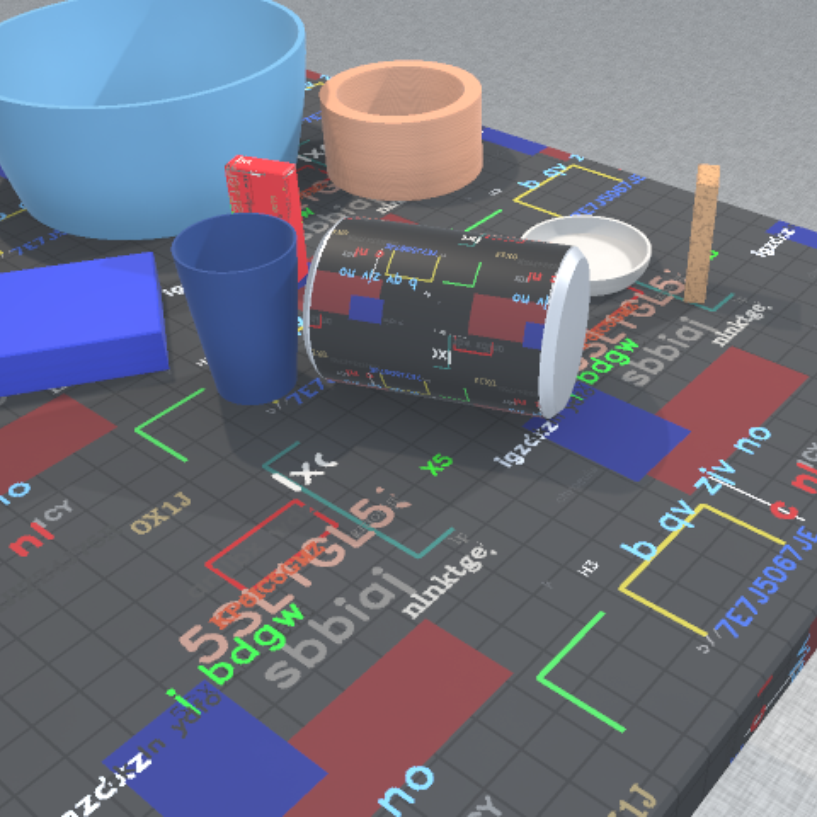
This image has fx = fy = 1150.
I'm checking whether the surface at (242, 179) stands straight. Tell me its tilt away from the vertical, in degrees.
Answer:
0°.
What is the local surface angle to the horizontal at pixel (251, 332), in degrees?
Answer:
84°.
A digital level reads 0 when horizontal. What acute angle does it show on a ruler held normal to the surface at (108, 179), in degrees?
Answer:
10°.
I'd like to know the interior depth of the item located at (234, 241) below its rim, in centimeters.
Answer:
7.0 centimeters.
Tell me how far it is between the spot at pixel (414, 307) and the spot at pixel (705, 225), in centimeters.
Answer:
16.4 centimeters.
